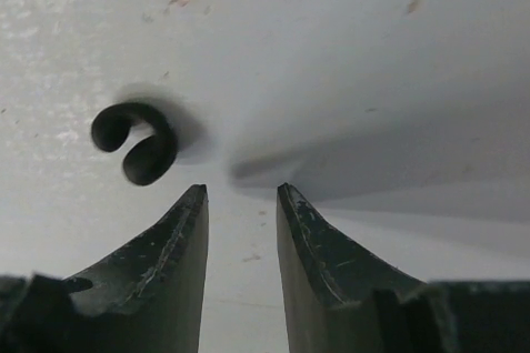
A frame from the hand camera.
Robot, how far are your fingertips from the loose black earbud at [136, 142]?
I estimate 3.7 cm.

